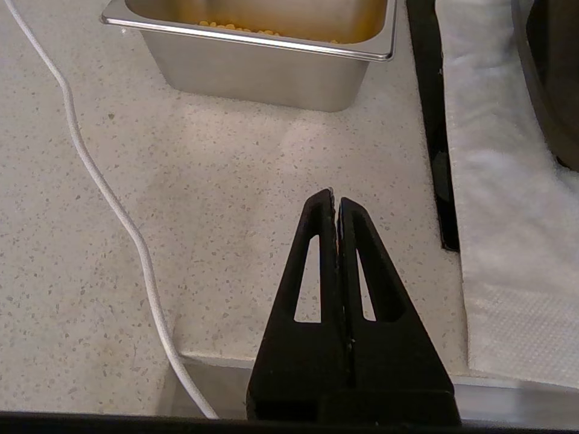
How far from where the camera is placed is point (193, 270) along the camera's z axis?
30.7 centimetres

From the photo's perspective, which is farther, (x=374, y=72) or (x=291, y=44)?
(x=374, y=72)

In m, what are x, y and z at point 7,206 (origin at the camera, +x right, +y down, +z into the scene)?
(-0.237, -0.009, 0.330)

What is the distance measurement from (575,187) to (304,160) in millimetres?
255

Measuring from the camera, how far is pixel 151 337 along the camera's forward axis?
277mm

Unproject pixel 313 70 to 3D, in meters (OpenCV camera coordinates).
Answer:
(0.022, -0.130, 0.348)

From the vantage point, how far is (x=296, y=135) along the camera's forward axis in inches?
15.51

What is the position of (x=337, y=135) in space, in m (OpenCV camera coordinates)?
(0.048, -0.082, 0.397)

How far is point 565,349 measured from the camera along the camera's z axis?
0.285 metres

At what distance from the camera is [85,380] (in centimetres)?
26.0

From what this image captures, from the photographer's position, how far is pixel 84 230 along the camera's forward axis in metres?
0.320

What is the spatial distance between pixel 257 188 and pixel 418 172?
0.512 ft

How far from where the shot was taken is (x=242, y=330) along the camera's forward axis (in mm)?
283

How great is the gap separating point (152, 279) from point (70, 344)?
70mm

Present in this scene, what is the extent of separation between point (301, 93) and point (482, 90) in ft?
0.688

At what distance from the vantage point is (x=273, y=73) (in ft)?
1.181

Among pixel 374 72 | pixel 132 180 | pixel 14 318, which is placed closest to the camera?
pixel 14 318

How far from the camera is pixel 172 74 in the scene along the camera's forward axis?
386mm

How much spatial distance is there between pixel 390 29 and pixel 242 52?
0.126m

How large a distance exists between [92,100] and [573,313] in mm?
475

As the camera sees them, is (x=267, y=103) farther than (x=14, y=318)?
Yes

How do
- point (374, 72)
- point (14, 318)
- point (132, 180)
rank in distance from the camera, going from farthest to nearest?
point (374, 72) → point (132, 180) → point (14, 318)

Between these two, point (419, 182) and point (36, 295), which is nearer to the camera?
point (36, 295)
